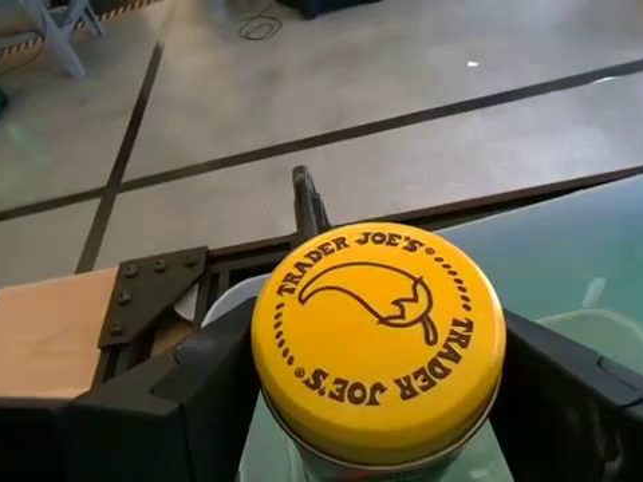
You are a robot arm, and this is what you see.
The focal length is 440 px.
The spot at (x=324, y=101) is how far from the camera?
Looks like 1811 mm.
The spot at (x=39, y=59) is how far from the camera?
Looks like 2755 mm.
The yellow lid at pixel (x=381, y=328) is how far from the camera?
Looks like 77 mm.
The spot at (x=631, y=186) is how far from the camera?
Looks like 161 mm.
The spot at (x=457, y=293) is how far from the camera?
Looks like 80 mm.
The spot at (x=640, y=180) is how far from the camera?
Looks like 161 mm.
